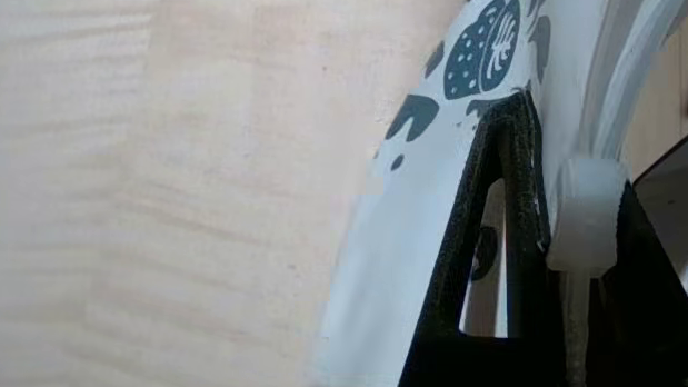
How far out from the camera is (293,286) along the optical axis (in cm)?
25.4

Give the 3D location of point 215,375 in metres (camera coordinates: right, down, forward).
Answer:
(-0.041, 0.060, 0.254)

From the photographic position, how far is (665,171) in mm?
708

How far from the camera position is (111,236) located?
0.28 metres

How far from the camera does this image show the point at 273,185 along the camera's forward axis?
10.43 inches

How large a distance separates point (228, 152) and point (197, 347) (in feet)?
0.22

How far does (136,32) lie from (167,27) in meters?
0.01

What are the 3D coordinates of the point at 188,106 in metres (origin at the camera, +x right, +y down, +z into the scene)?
(-0.056, -0.033, 0.283)

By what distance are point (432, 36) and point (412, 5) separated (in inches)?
0.59

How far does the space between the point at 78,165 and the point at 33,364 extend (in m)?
0.07

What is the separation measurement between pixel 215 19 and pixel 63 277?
0.11m

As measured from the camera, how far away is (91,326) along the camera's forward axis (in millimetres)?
271

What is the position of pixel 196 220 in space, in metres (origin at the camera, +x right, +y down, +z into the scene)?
(-0.051, 0.009, 0.270)

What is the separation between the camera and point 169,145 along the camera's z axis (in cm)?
28.1

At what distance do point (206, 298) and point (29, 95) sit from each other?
11.3 cm

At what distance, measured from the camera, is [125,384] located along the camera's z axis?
0.861 ft

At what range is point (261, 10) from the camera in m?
0.28

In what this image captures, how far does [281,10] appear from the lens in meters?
0.28
